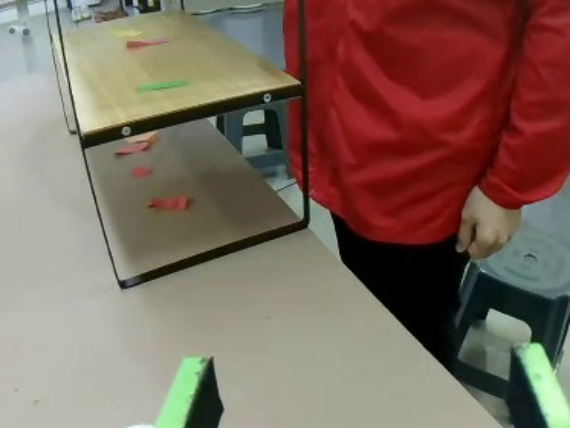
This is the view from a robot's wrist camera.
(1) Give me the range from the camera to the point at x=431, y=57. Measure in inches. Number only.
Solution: 20.9
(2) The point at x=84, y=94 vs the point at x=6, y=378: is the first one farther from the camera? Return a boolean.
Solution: True
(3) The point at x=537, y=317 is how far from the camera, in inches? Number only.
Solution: 46.2
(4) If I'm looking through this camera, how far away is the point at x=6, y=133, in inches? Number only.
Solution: 32.9
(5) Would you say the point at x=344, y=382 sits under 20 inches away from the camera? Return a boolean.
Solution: True
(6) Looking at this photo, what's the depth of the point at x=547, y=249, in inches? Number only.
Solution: 49.6
